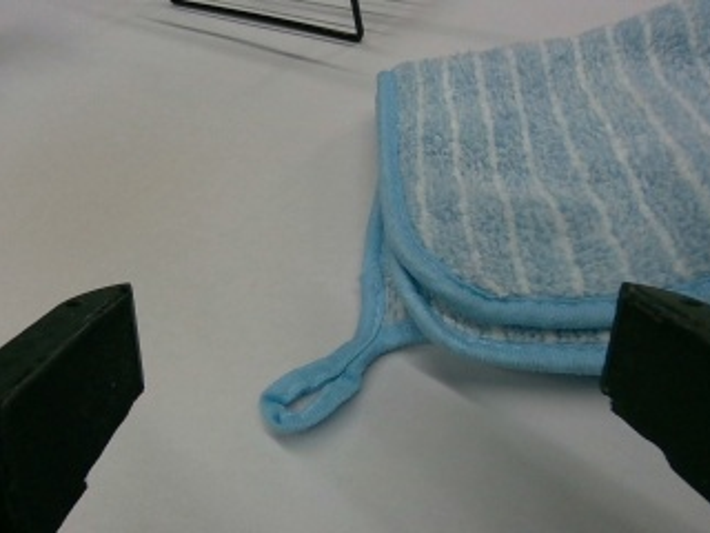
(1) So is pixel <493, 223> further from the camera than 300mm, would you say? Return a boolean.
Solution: false
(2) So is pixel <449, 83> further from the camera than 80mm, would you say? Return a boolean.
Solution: true
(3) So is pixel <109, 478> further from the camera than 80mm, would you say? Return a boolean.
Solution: true
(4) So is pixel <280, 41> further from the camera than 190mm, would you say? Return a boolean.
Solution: true
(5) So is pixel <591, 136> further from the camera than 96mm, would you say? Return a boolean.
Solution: true
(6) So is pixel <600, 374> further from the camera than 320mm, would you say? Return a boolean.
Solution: false
